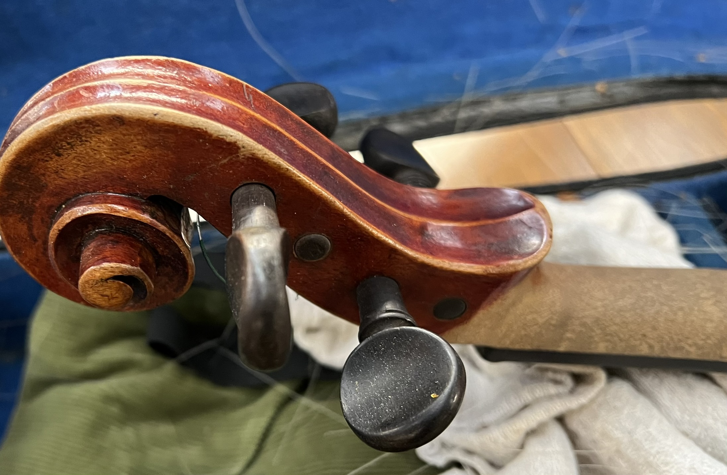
> The peg with black knob at (398,374) — depth?
13.6 cm.
> The dark peg shaft at (258,279) — depth?
11.8 cm.
> what's the real distance the peg with black knob at (398,374) to the dark peg shaft at (258,279)
~3.4 cm
> Give me the width of the peg with black knob at (398,374), please.
Approximately 2.2 cm.
